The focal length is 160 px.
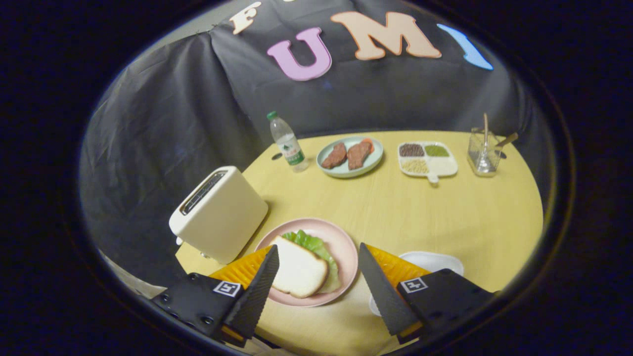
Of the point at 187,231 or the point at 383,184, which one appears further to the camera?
the point at 383,184

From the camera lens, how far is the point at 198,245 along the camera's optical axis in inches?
9.44

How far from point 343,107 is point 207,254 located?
0.742m

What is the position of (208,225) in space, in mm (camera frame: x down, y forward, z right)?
(95, 262, -228)

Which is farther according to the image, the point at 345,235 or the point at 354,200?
the point at 354,200

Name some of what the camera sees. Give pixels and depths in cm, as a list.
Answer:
- pink plate (346,247): 26.1 cm
- leafy greens (314,244): 27.6 cm

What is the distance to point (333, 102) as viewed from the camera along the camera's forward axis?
0.612 metres

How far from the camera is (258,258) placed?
0.360ft

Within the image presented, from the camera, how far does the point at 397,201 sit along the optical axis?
319 mm

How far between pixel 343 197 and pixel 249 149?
74.9 centimetres

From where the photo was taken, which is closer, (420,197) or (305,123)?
(420,197)

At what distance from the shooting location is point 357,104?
574 millimetres

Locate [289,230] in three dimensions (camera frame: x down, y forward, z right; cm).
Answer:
(11.4, 32.9, -6.8)

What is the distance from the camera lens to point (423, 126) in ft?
1.689

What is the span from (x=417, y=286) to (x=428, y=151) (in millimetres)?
446

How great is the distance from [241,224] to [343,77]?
0.654 metres

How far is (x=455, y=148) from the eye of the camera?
36.8 centimetres

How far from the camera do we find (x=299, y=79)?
55.7 cm
